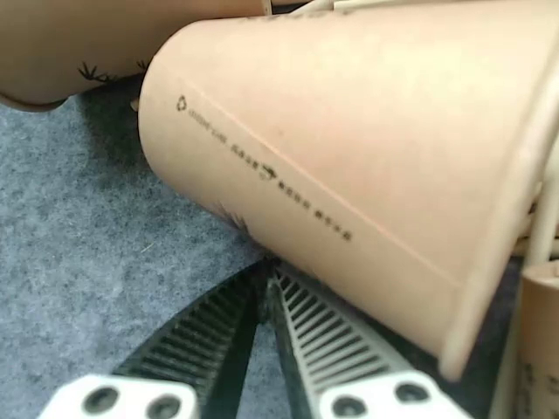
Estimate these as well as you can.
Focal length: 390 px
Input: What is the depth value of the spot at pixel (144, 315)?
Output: About 5.9 inches
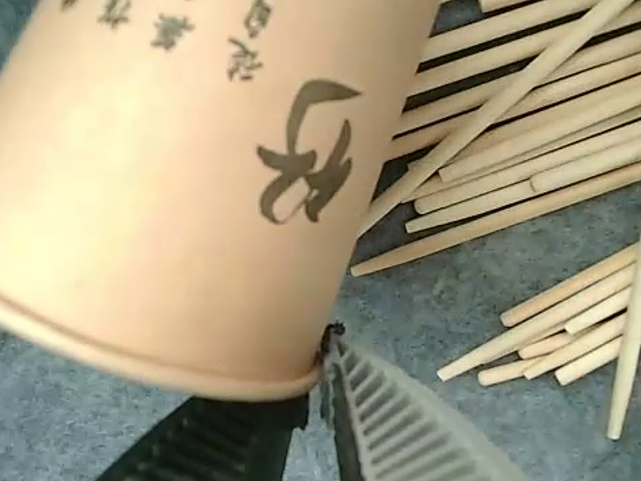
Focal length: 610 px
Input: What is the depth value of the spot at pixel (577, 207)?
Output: About 7.5 inches
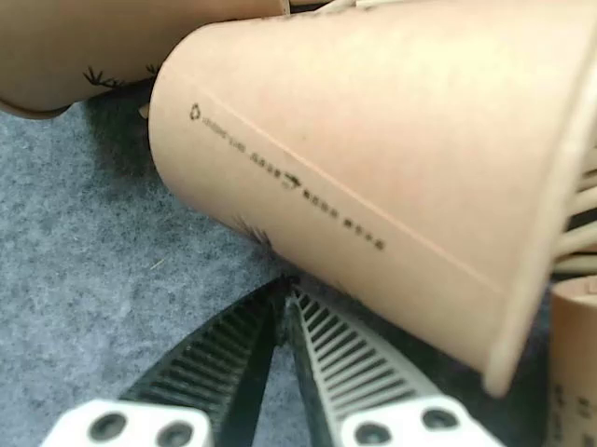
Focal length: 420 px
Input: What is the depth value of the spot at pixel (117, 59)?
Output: About 4.7 inches
